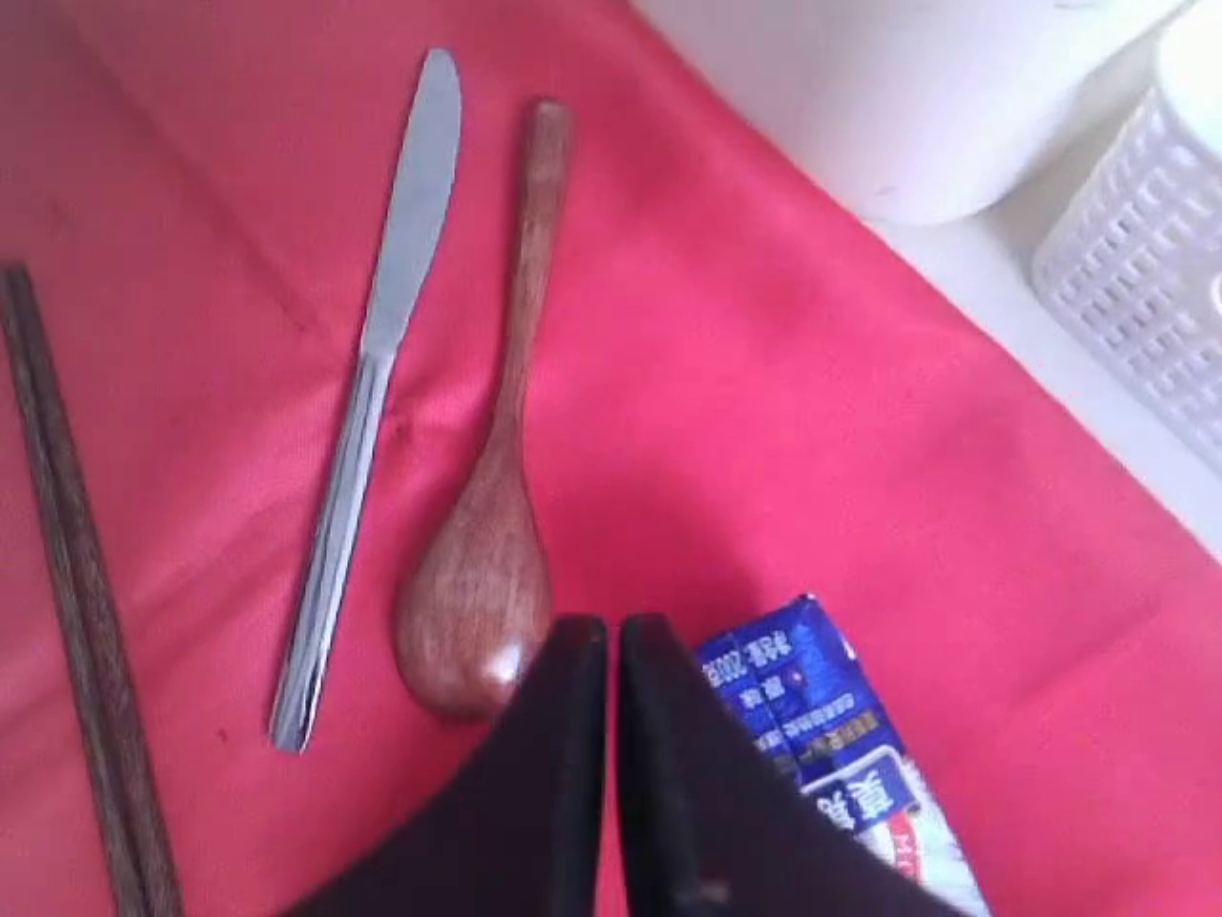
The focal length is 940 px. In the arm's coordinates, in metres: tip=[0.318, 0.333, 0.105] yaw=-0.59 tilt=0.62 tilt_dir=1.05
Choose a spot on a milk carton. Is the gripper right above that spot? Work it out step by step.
Milk carton: pixel (841, 746)
Going straight down, the gripper lands at: (616, 672)
Offset right in the image ≈ 0.045 m
Offset up in the image ≈ -0.013 m
Image right, in the arm's axes = (cos(yaw), sin(yaw)) = (cos(-0.59), sin(-0.59)) = (0.831, -0.556)
Image up, in the arm's axes = (-sin(yaw), cos(yaw)) = (0.556, 0.831)
Move = offset right × image right + offset up × image up = 0.045 × (0.831, -0.556) + (-0.013) × (0.556, 0.831) = (0.030, -0.036) m
Target = tip + move = (0.318, 0.333) + (0.030, -0.036) = (0.348, 0.297) m
Length of the move = √(0.030² + (-0.036)²) = 0.047 m
Lined up (within 0.02 m)? 0.047 ≥ 0.02, so no
